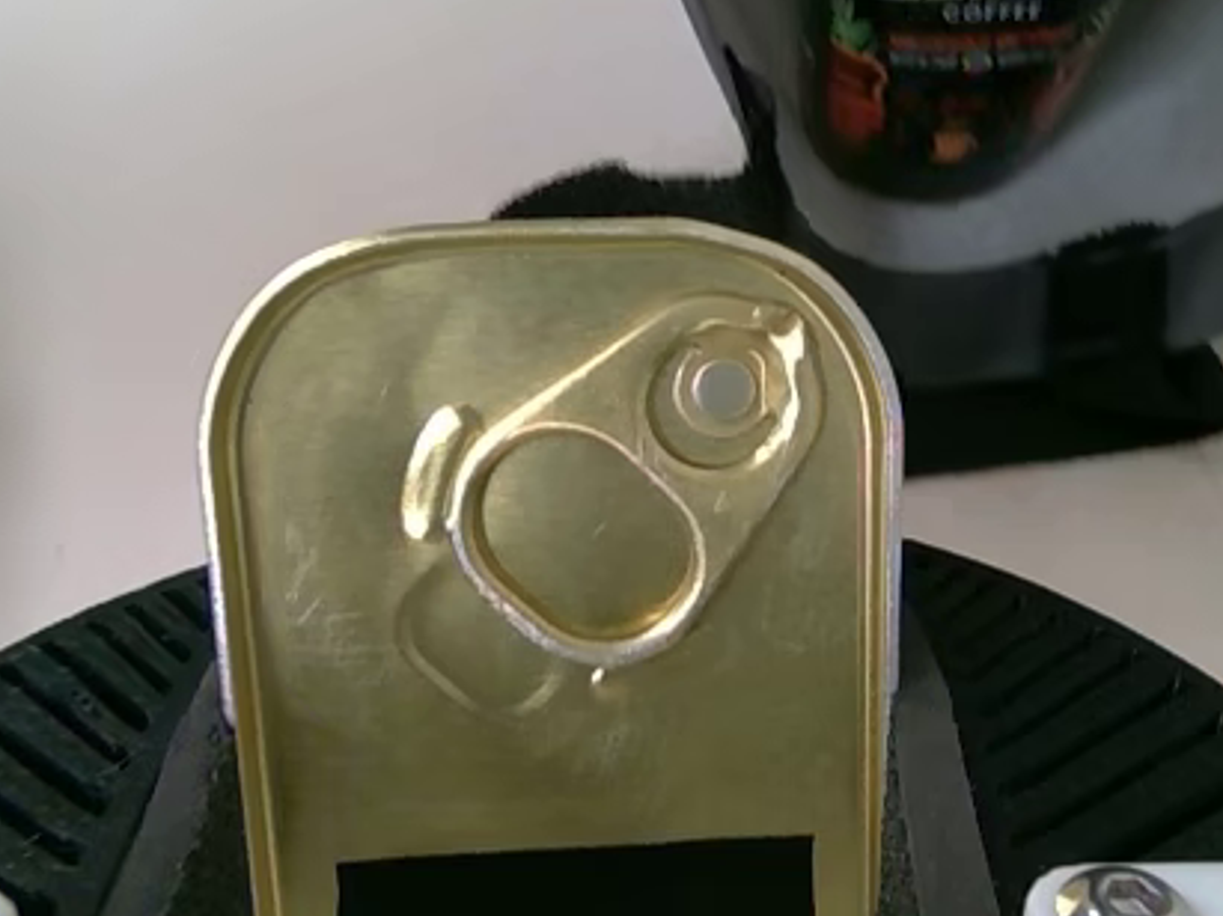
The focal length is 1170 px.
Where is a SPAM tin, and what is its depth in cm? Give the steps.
Location: (560, 747)
Edge pixels: (233, 715), (888, 715)
Size in the image = 888 - 233 = 655 px
True size: about 5.1 cm
Depth = focal length * true size / size in the image = 1170 * 5.1 / 655 = 9.1 cm
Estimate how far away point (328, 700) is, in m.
0.091
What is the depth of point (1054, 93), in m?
0.244
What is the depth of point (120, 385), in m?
0.292
